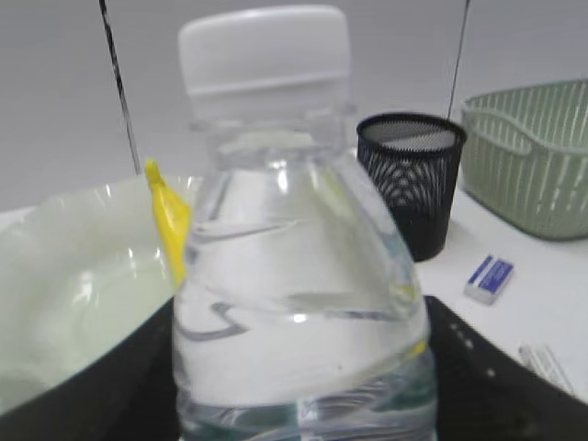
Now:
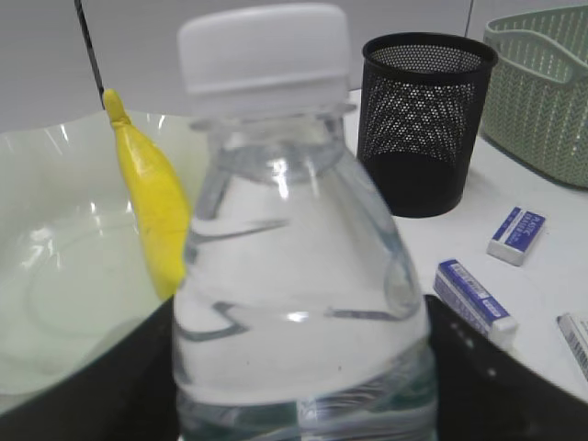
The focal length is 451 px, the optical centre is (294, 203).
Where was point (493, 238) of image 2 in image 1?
[468, 282]
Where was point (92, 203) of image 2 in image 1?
[130, 250]
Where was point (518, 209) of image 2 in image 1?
[490, 258]
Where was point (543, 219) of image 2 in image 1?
[511, 266]
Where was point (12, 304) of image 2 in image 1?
[65, 335]
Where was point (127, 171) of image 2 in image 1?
[161, 224]
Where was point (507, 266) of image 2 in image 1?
[479, 305]
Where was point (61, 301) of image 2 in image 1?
[105, 333]
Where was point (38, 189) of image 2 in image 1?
[85, 239]
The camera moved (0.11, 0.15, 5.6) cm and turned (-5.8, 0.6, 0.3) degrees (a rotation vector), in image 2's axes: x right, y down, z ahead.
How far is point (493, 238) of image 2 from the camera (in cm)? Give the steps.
In image 1: (468, 282)
Lens distortion: small
With the camera's turn undone = (468, 282) rotated by (5.8, -0.6, -0.3) degrees = (461, 235)
Parallax in x = 461 - 493 = -32 px
Pixels from centre = 461 - 294 = 167 px
Depth = (focal length * move right - pixels from centre * move ahead) / parallax = (451 * 0.11 - 167 * 5.6) / (-32) = (49.61 - 935.2) / (-32) = -885.59 / (-32) = 27.7 cm
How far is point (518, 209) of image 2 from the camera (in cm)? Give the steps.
In image 1: (490, 258)
Lens distortion: small
With the camera's turn undone = (490, 258) rotated by (5.8, -0.6, -0.3) degrees = (483, 211)
Parallax in x = 483 - 518 = -35 px
Pixels from centre = 483 - 294 = 189 px
Depth = (focal length * move right - pixels from centre * move ahead) / parallax = (451 * 0.11 - 189 * 5.6) / (-35) = (49.61 - 1058.4) / (-35) = -1008.79 / (-35) = 28.8 cm
